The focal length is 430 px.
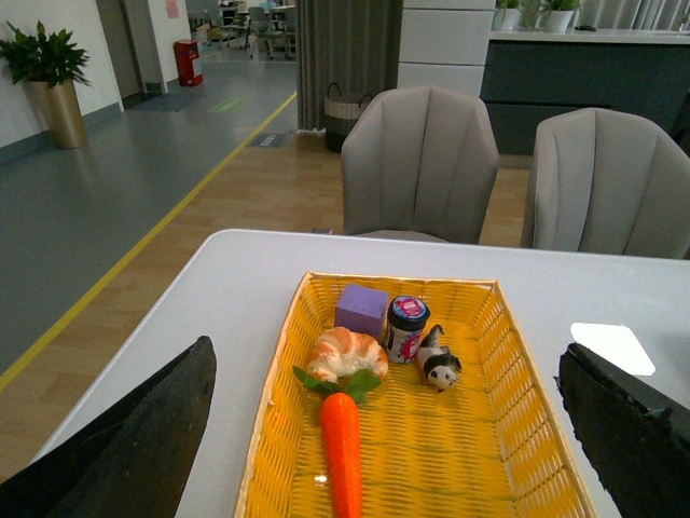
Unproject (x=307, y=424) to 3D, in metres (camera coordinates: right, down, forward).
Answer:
(-0.040, 0.173, 0.466)

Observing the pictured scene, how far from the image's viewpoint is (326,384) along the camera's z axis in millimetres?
470

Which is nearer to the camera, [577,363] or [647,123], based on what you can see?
[577,363]

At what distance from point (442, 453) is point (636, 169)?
0.977 meters

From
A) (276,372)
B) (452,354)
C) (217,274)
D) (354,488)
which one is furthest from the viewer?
(217,274)

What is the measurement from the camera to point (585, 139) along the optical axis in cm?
106.7

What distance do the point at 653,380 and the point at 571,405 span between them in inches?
22.72

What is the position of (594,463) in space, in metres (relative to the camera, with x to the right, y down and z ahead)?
(0.052, 0.041, 0.088)

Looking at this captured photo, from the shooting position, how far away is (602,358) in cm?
9.1

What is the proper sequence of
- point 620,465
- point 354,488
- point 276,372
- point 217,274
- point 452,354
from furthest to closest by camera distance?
point 217,274 > point 452,354 > point 276,372 > point 354,488 > point 620,465

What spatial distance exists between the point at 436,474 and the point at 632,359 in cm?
34.6

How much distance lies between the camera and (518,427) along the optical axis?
0.447m

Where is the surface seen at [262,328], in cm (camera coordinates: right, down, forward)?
(-11.9, 9.2, 62.5)

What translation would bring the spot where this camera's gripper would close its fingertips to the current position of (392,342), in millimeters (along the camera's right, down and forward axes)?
(51, 74, 426)

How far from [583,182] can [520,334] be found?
747mm

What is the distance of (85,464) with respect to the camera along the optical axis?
62 mm

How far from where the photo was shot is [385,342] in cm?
53.9

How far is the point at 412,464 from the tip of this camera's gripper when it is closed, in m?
0.382

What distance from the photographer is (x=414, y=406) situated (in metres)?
0.496

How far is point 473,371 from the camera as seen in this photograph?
1.774ft

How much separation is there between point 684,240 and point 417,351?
0.899 metres

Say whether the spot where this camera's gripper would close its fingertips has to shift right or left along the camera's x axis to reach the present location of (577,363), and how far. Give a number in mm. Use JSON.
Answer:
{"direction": "right", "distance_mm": 42}

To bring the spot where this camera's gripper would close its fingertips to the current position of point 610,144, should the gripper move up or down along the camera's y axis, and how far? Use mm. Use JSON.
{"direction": "up", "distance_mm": 323}

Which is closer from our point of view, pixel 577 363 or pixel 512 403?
pixel 577 363

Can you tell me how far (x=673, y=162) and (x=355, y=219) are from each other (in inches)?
32.78

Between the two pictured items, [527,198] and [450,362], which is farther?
[527,198]

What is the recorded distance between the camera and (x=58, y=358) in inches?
61.98
